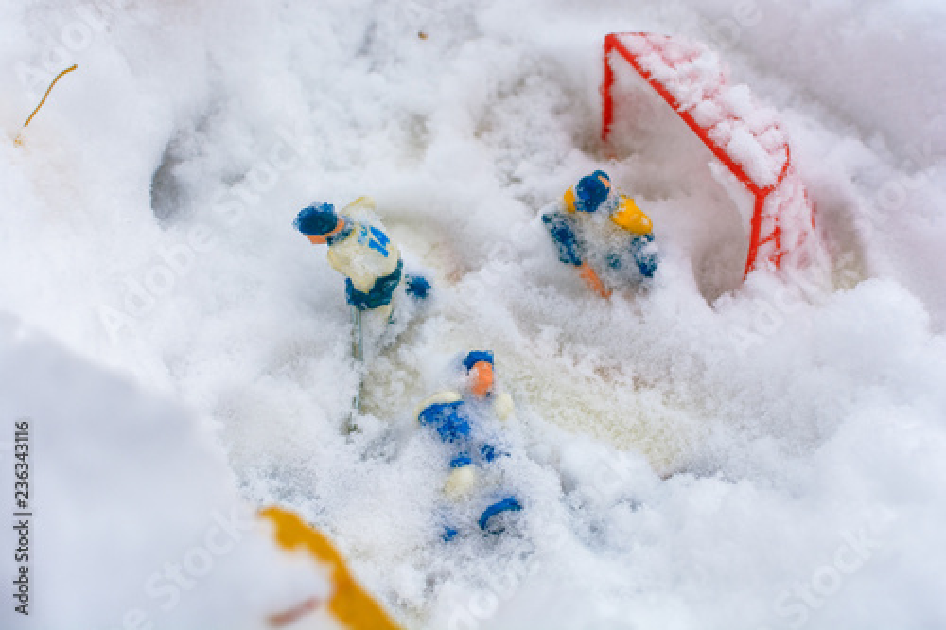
gripper opening for the white toy jersey located at [364, 246]: 25 mm
